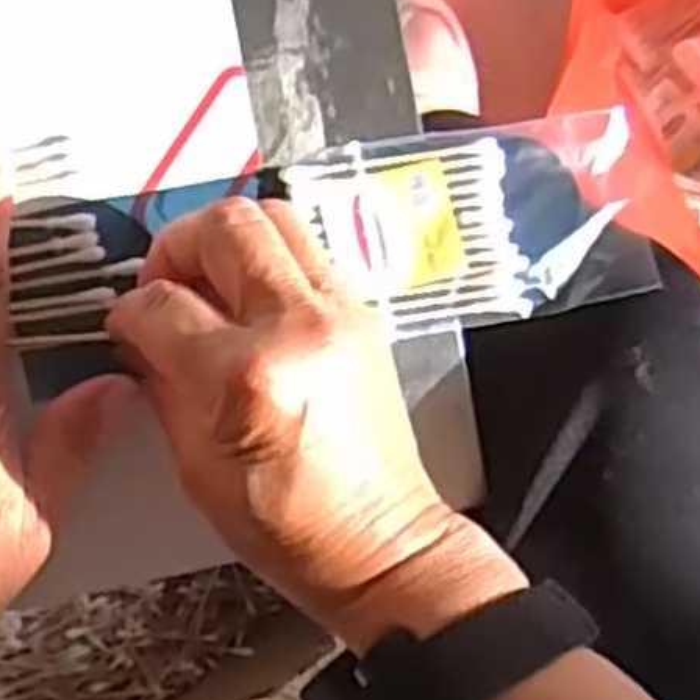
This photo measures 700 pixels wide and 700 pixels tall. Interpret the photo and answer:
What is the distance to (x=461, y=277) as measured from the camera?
38.4cm

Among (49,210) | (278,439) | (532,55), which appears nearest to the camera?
(278,439)

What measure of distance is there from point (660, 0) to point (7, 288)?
0.641 m

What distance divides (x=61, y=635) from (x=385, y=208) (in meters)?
0.440

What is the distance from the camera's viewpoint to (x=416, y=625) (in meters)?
0.306

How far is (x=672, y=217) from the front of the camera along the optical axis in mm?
720

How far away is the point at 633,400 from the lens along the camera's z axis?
373mm

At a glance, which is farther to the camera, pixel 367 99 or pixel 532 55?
pixel 532 55

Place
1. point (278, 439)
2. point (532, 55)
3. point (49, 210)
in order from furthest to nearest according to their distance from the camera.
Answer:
point (532, 55), point (49, 210), point (278, 439)

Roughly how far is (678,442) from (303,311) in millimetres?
140

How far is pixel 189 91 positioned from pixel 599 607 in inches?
8.33

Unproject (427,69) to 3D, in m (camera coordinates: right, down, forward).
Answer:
(0.052, -0.195, 0.799)

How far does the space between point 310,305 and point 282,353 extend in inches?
0.82

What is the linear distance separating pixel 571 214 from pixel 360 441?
130 mm

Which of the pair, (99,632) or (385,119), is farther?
(99,632)

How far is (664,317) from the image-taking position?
381 mm

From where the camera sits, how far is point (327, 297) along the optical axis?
0.324 meters

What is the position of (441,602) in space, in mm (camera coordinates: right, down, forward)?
(25, 69, 307)

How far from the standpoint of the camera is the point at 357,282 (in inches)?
14.79

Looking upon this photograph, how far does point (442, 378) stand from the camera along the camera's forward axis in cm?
38.8

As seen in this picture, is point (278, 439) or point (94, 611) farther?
point (94, 611)

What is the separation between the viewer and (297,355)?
29.8 cm

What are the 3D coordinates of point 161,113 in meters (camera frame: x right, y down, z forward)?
(-0.062, -0.078, 0.368)
